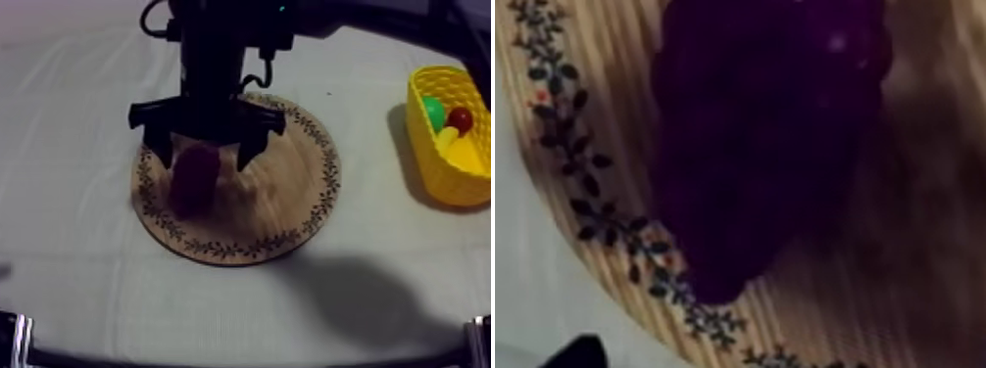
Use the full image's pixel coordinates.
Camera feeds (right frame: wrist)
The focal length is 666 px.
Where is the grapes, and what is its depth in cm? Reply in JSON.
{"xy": [770, 113], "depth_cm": 16.5}
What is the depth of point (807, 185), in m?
0.179
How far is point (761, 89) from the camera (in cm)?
16.2
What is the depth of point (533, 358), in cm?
26.9
